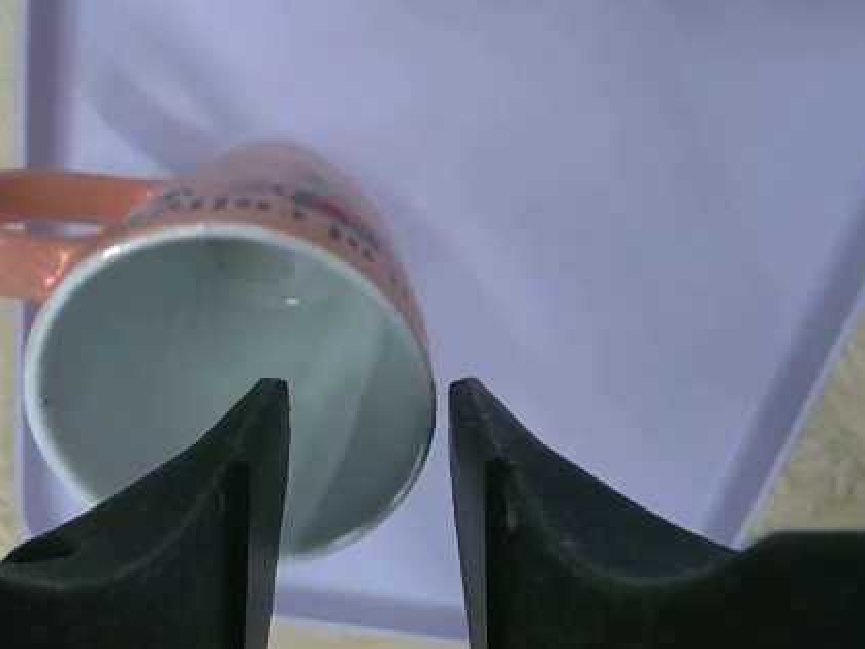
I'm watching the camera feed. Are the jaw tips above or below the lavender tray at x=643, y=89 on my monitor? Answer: Below
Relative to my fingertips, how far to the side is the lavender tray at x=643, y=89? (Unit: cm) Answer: Right: 6.8 cm
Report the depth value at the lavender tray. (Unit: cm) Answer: 20.1 cm
